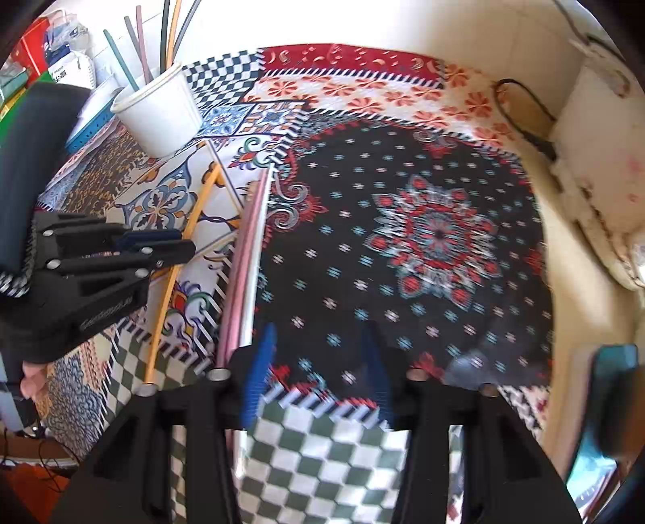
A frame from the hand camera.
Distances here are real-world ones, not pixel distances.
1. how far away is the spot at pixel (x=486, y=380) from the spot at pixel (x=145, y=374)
My estimate is 23.7 centimetres.
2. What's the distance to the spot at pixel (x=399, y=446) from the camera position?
It's roughly 11.2 centimetres from the lens.
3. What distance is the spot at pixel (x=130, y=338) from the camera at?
Looks like 15.2 centimetres.
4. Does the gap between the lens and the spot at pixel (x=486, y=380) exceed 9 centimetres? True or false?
True.
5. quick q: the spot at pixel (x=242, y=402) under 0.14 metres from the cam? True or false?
True.
